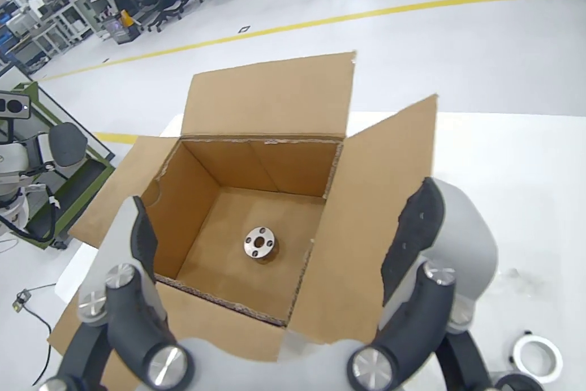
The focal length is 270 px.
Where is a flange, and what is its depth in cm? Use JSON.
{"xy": [259, 241], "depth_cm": 47.1}
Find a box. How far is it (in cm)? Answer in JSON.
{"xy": [244, 167], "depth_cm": 50.2}
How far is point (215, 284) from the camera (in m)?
0.471
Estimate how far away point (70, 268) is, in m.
0.625
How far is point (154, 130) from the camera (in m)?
2.145
